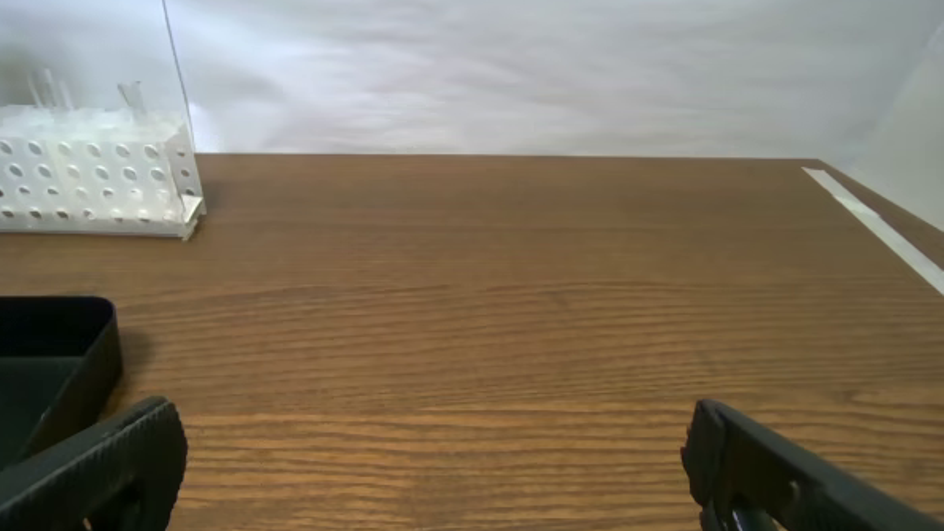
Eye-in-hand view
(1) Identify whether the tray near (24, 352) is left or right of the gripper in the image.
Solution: Left.
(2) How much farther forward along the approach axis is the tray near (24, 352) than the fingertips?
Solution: About 15.9 cm along the axis.
